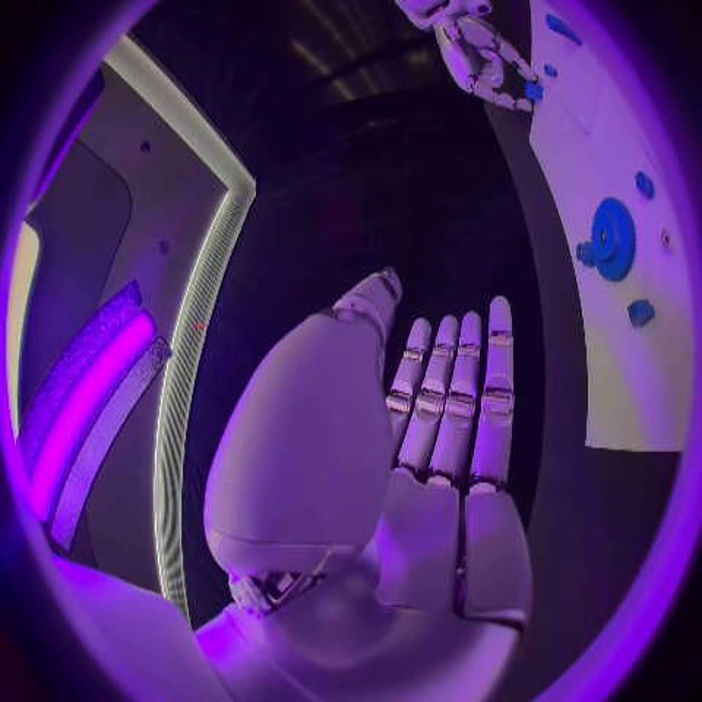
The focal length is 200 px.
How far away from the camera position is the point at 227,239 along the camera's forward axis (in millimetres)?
1310
